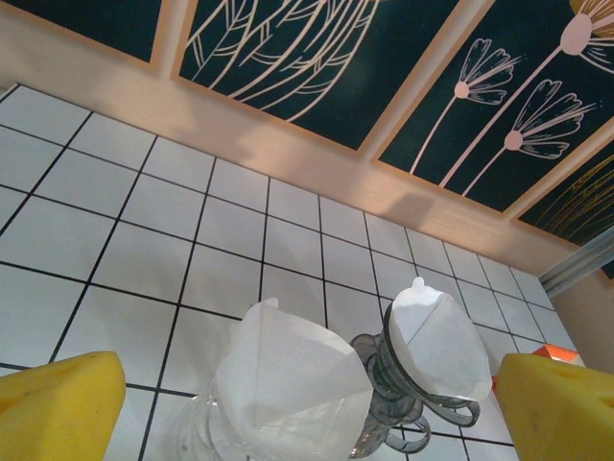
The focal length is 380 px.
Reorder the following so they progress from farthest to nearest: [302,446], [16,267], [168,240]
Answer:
[168,240], [16,267], [302,446]

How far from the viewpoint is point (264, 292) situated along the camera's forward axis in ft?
1.686

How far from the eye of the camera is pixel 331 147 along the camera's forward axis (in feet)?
2.130

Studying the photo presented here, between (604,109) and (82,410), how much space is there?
793mm

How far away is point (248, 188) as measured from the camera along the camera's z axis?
0.638 m

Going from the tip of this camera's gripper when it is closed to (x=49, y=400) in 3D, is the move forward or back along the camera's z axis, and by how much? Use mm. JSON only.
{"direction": "back", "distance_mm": 25}

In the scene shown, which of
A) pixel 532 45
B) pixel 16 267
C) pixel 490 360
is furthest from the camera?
pixel 490 360

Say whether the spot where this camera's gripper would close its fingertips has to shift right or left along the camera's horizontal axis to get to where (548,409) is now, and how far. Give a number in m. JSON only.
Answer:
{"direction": "right", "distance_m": 0.048}

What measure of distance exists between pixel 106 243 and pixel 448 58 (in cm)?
52.9

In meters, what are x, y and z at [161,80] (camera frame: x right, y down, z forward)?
(-0.213, -0.226, 0.559)

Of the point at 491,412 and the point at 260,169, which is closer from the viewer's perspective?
the point at 491,412

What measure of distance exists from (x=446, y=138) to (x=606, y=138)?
283 mm

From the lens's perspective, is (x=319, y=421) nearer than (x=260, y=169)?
Yes

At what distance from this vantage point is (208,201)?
577 mm

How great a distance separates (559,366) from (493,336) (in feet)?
2.238

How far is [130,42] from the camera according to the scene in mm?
520

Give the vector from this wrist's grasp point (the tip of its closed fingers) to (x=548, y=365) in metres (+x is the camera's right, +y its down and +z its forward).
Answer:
(0.051, -0.006, -0.013)

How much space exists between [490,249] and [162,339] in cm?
72.4

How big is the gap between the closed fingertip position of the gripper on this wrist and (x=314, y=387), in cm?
20.4

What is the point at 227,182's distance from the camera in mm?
623

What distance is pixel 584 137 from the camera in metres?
0.649

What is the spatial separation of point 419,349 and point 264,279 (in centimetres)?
23.5

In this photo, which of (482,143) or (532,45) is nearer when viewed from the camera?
(532,45)

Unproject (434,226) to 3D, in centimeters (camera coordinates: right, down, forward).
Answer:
(26.9, -1.4, 79.2)

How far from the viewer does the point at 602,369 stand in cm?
77.6

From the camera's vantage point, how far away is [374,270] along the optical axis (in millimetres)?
649

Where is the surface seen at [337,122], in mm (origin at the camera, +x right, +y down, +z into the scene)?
(52, -179, 617)
